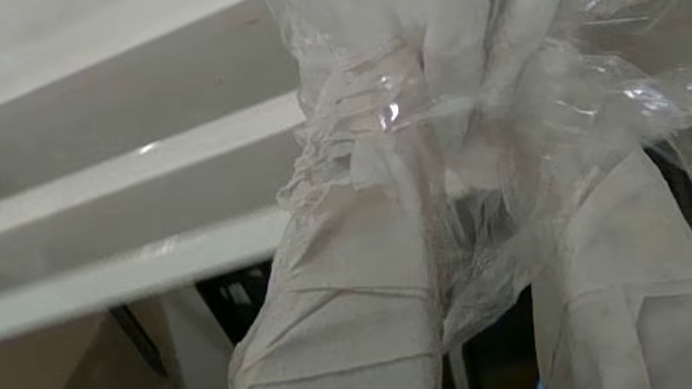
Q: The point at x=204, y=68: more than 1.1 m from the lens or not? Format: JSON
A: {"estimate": false}
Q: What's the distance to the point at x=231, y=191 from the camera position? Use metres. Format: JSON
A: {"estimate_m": 0.341}
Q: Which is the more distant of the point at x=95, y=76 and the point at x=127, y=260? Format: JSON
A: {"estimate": "point at x=95, y=76"}
